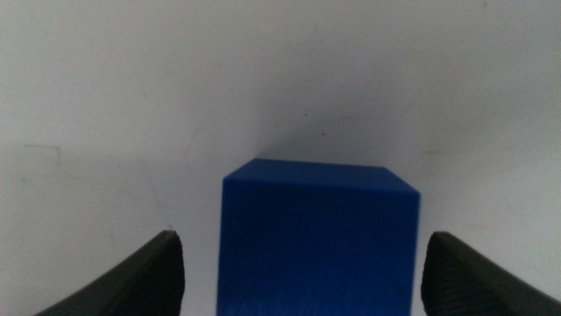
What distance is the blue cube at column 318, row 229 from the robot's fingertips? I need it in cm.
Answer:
roughly 1.8 centimeters
